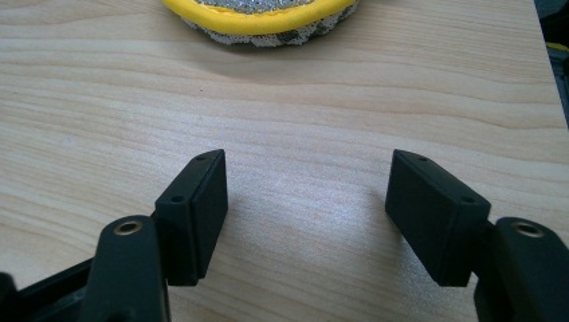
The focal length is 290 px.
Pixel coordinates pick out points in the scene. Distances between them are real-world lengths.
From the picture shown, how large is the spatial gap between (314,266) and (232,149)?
0.183ft

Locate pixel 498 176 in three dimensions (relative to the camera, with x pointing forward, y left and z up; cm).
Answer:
(11.4, -8.5, -0.6)

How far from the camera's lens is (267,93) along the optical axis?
0.442 ft

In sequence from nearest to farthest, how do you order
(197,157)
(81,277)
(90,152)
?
1. (81,277)
2. (197,157)
3. (90,152)

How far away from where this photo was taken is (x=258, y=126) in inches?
4.96

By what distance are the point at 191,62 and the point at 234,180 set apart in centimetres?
6.9

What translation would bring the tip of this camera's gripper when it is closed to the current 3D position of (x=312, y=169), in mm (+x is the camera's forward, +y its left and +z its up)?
(4, -2, 3)

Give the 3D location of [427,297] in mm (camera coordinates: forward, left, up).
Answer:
(95, -47, -45)

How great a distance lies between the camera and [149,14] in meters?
0.16

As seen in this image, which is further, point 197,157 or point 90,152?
point 90,152

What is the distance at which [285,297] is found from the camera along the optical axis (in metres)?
0.10

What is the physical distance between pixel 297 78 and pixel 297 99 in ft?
0.04

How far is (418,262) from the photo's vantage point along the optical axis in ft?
0.33

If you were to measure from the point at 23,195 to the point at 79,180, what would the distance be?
0.068 ft

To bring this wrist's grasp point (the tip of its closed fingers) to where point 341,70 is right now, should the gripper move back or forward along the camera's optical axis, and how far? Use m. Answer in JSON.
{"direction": "forward", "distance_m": 0.029}

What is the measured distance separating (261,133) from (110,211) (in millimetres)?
65

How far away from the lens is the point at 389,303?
9.4 cm

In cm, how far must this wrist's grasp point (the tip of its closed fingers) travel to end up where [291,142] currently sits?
1.8

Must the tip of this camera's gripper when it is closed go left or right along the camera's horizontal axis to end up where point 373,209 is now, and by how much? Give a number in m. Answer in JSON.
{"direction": "right", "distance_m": 0.025}

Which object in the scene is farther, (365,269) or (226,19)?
(226,19)

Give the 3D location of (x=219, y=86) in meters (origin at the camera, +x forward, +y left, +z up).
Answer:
(0.137, 0.030, 0.035)

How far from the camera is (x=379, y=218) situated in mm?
107

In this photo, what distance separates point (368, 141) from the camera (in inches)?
4.81

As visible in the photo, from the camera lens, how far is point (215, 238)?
0.265ft

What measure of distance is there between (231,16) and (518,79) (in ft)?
0.45

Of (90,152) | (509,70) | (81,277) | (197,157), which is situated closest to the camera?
(81,277)

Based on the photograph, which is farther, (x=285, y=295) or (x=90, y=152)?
(x=90, y=152)
